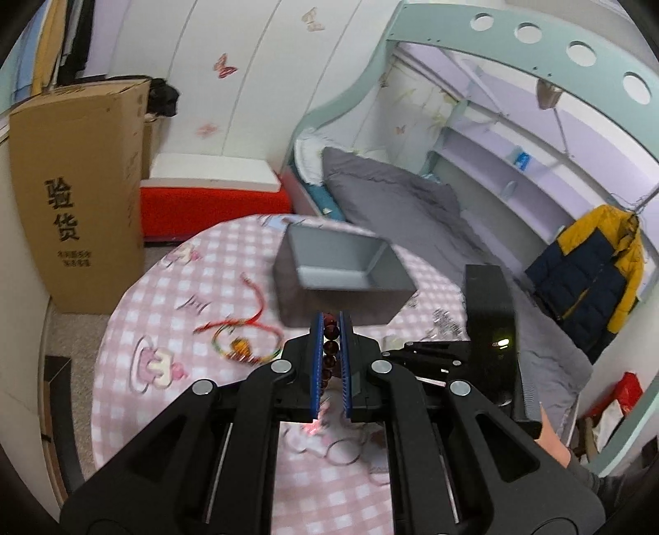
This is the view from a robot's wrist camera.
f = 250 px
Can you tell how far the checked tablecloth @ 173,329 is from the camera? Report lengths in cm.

19.3 cm

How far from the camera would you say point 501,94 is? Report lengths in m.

1.292 m

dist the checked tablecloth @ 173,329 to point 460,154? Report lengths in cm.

204.7 cm

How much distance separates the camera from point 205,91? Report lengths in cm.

95.4 cm

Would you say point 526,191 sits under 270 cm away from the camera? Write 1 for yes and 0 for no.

1

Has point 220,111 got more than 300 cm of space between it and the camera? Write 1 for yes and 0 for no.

0

